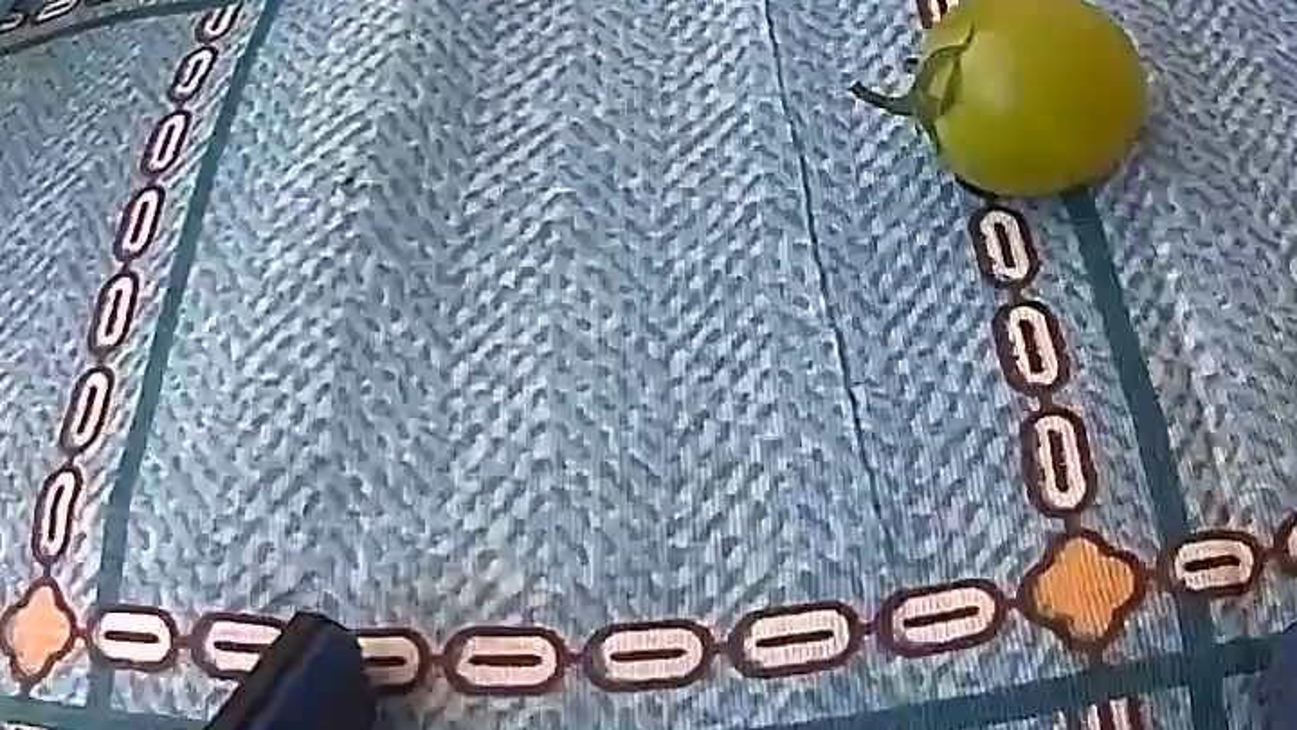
7 cm of clearance, enough for the green tomato @ x=1034, y=92? (yes/no)
=> Yes.
How far back from the lens is the green tomato @ x=1034, y=92 (centimeters)? No need to be exact. Tell me briefly.
=> Somewhere near 13 cm.
